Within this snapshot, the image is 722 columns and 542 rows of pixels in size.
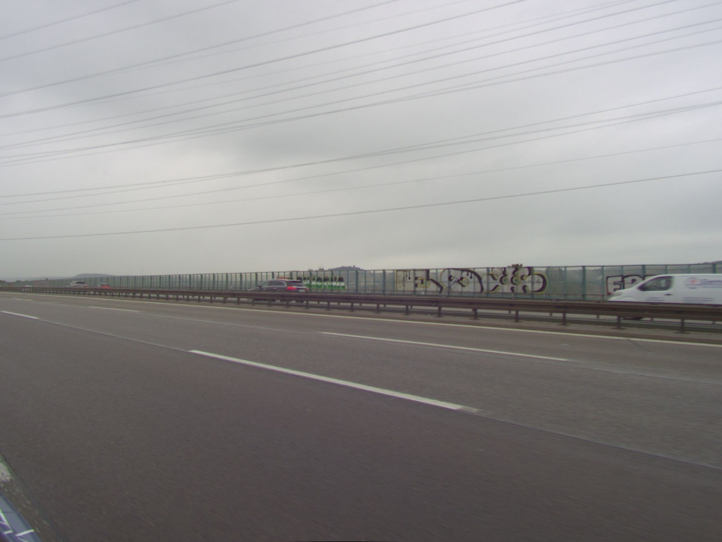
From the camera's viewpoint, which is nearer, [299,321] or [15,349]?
[15,349]

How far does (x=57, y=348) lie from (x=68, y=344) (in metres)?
0.59

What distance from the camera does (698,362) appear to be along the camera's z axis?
26.1ft

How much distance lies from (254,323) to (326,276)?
103 feet

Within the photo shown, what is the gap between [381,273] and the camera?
42.4 metres

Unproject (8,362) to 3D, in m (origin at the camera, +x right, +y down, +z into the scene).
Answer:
(-6.73, 1.71, 8.37)

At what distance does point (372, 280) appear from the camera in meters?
43.0

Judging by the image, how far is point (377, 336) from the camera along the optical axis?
1197 cm

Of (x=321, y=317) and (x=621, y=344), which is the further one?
(x=321, y=317)

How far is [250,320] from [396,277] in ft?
82.4

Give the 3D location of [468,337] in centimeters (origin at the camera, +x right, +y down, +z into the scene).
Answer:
(272, 163, 1157)

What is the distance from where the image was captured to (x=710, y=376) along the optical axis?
7.01 meters

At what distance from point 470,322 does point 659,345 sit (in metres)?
5.42

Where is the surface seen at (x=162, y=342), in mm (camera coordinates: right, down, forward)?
(-4915, 1723, 10954)

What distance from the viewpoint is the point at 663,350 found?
9.16 meters

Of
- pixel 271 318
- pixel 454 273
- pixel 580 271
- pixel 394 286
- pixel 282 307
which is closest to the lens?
pixel 271 318

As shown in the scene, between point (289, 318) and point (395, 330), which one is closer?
point (395, 330)

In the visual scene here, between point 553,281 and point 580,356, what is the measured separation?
84.3ft

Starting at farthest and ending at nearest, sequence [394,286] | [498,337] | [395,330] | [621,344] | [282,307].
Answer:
[394,286], [282,307], [395,330], [498,337], [621,344]

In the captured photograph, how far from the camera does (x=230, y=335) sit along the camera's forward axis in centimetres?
1242

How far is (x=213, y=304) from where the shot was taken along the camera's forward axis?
25.7m

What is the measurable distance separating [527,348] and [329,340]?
449 centimetres

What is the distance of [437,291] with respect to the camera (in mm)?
38450
